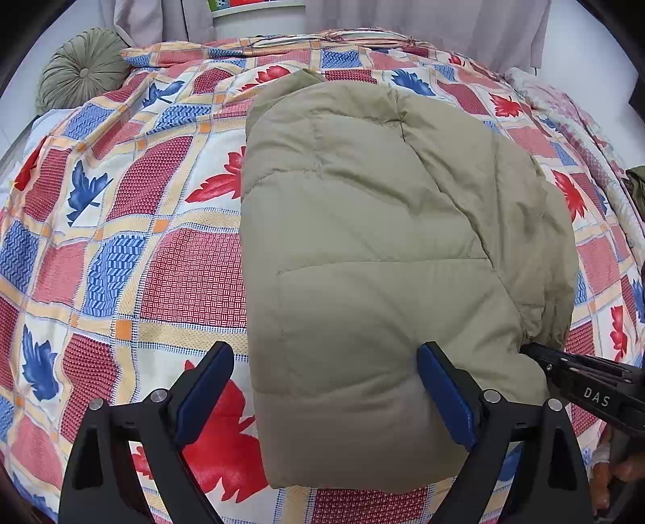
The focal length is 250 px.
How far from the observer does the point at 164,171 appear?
27.1 centimetres

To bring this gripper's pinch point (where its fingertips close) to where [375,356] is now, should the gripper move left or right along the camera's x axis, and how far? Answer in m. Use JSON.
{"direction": "right", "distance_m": 0.022}

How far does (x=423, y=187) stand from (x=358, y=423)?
0.13m

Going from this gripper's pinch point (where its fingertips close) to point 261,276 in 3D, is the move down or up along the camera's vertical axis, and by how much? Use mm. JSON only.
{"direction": "up", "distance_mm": 35}

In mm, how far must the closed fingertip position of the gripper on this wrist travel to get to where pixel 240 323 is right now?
99

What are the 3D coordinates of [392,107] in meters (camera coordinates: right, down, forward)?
(0.052, -0.131, 0.156)

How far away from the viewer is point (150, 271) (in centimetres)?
20.2

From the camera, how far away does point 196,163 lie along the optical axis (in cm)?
27.7

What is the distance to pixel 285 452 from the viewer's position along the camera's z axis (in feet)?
0.31

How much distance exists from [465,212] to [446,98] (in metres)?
0.48

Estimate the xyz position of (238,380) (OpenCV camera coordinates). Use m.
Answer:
(-0.069, 0.083, 0.177)

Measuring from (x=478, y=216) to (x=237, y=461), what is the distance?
0.25 metres

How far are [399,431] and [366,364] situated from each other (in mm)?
36

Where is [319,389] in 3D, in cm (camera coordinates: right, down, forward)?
(-0.2, 4.9, 10.0)

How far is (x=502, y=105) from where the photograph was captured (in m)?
0.42

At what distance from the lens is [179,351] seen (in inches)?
7.12

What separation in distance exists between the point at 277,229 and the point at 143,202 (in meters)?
0.23

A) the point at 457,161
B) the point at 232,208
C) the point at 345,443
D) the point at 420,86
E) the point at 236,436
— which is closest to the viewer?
the point at 345,443

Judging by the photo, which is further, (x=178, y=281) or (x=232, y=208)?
(x=232, y=208)

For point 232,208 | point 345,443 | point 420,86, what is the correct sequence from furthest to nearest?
point 420,86 → point 232,208 → point 345,443

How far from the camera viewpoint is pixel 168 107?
31.9cm

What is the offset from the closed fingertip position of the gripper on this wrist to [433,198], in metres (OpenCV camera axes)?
(0.065, -0.081, 0.003)

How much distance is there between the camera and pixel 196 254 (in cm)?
22.0

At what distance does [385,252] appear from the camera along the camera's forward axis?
0.12 metres

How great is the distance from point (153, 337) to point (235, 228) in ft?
0.45

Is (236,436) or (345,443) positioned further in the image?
(236,436)

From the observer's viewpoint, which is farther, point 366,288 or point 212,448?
point 212,448
